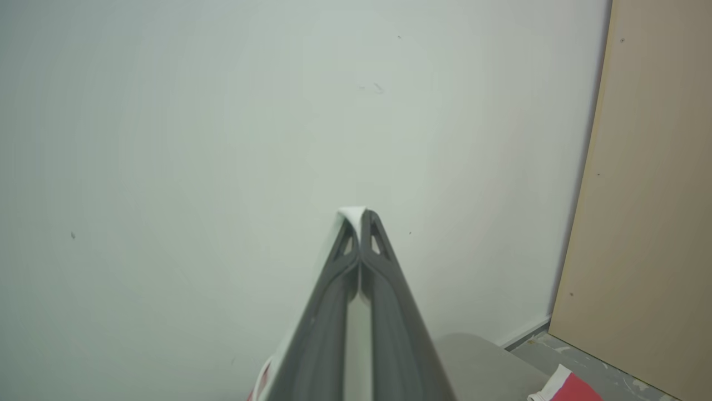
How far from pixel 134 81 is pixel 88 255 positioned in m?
0.231

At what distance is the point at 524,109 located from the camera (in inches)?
29.16

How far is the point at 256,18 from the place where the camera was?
0.378m

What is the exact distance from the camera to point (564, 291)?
1.065 m

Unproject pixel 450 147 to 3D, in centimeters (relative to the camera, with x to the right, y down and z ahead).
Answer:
(22.1, -14.8, 62.6)

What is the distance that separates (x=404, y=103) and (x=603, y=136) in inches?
33.79

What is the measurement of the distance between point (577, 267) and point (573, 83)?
675 mm

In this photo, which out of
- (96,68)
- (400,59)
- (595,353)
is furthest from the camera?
(595,353)

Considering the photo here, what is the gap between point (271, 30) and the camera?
0.390 m

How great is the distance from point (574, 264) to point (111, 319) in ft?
4.493

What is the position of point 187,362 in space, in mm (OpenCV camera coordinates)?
(-267, 240, 416)

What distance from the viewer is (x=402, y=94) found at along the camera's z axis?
1.743 feet

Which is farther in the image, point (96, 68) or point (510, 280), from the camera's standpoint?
point (510, 280)

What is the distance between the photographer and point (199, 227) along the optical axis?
0.396m

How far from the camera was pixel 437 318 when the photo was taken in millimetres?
713

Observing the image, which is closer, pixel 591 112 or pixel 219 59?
pixel 219 59

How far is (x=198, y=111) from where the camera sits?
369 mm

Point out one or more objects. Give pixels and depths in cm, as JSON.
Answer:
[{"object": "tan panel", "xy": [656, 195], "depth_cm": 82.6}]
